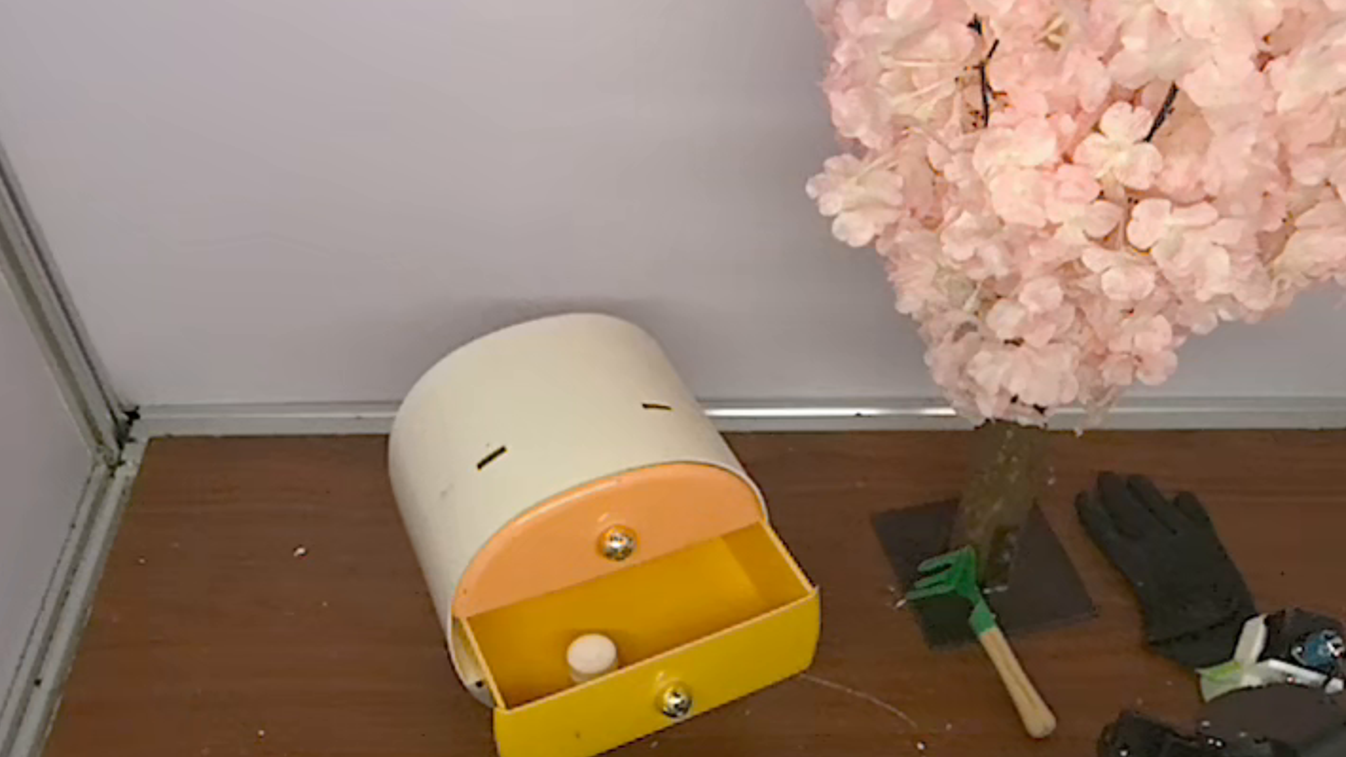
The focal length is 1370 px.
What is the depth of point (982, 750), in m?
1.013
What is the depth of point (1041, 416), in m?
0.897
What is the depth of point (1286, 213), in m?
0.724
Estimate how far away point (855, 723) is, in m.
1.036
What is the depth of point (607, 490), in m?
0.840
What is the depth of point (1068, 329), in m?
0.842
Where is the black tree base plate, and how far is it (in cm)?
(1036, 585), 110.5 cm
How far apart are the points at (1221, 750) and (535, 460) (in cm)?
45.3
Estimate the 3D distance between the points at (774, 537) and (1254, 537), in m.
0.463
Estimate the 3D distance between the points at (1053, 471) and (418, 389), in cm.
56.2
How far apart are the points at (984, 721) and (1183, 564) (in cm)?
23.1
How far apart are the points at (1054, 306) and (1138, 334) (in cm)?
10.8
